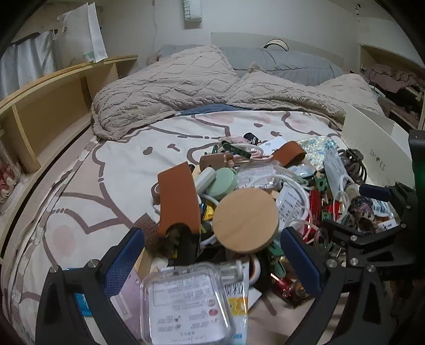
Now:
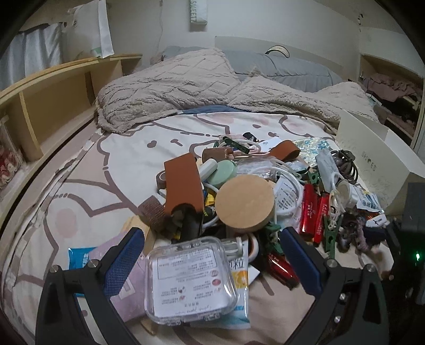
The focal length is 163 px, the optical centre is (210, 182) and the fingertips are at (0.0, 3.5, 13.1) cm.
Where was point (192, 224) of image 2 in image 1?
[188, 245]
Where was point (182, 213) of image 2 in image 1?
[178, 231]
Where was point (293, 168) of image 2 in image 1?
[298, 173]
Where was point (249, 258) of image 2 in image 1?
[250, 281]
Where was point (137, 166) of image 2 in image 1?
[133, 176]
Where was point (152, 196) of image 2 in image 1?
[145, 214]
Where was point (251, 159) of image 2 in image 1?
[253, 164]
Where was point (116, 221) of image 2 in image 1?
[112, 238]
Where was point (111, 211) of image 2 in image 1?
[107, 227]
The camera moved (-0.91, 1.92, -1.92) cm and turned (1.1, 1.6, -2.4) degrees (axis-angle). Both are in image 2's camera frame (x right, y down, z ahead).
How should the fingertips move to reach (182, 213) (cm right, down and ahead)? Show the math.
Match in image 1: (178, 231)
Lens distortion: too large to triangulate
Depth by eye ≈ 18.0 cm
Right of the camera = (x - centre x) * depth / focal length = (182 - 210) * 18.0 / 163 = -3.1 cm
Down from the camera = (y - centre y) * depth / focal length = (213 - 182) * 18.0 / 163 = 3.4 cm
Offset = (right, down, depth) - fingertips = (-3.1, 3.4, 18.0) - (0.0, 3.5, 13.1) = (-3.1, -0.1, 4.9) cm
Between the fingers? no
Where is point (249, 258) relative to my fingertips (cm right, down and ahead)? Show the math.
Match in image 1: (250, 281)
Lens distortion: too large to triangulate
Depth by eye ≈ 14.3 cm
Right of the camera ≈ 3.7 cm
Down from the camera ≈ 7.4 cm
Offset = (right, down, depth) - fingertips = (3.7, 7.4, 14.3) - (0.0, 3.5, 13.1) = (3.7, 3.9, 1.2) cm
Between the fingers? no
